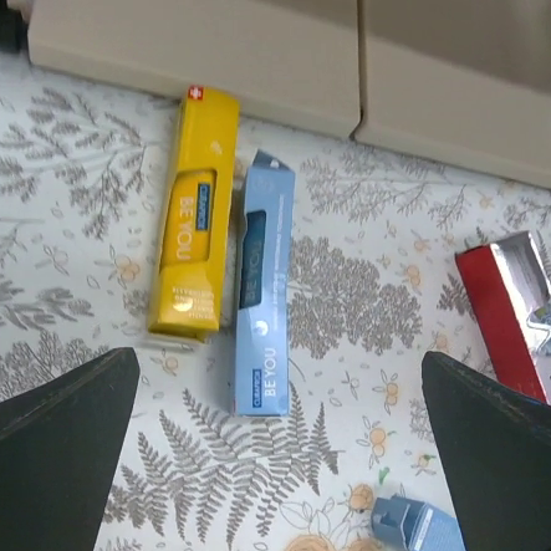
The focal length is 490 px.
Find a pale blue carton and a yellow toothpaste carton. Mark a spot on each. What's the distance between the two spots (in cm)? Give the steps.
Pale blue carton: pixel (260, 355), depth ≈ 29.2 cm
Yellow toothpaste carton: pixel (194, 220), depth ≈ 30.6 cm
Offset in the image plane ≈ 9.3 cm
Depth offset = 30.6 - 29.2 = 1.4 cm
Total distance = √(offset in the image plane² + depth offset²) = √(9.3² + 1.4²) = 9.4 cm
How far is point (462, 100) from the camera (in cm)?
41.3
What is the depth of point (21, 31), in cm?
30.0
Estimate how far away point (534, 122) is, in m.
0.440
